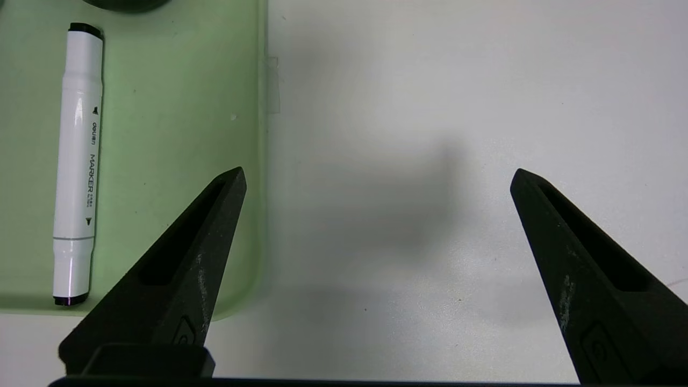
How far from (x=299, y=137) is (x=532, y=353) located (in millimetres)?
163

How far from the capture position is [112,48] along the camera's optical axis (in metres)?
0.196

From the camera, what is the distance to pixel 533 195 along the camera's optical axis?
0.360 ft

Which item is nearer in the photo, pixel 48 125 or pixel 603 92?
pixel 603 92

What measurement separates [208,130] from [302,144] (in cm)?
5.3

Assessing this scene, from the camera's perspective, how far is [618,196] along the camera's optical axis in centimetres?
17.3

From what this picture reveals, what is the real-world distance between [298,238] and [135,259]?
0.094 metres

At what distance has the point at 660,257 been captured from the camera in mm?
171

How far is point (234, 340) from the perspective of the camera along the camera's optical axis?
0.625 ft

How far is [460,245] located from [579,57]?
11.3 cm

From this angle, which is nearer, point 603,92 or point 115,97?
point 603,92

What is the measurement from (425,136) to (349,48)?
6.3cm

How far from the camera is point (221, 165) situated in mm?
191

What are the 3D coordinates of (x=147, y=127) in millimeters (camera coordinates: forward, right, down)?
(194, -112, -40)

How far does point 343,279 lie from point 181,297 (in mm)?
115

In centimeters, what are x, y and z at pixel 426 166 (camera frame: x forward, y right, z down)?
(18.3, 4.1, -1.6)

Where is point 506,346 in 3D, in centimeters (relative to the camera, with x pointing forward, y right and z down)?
(17.7, 8.1, 7.5)

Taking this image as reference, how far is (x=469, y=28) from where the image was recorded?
18.3 centimetres

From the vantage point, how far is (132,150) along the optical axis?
19.5 centimetres

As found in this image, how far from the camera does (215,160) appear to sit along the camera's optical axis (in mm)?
191
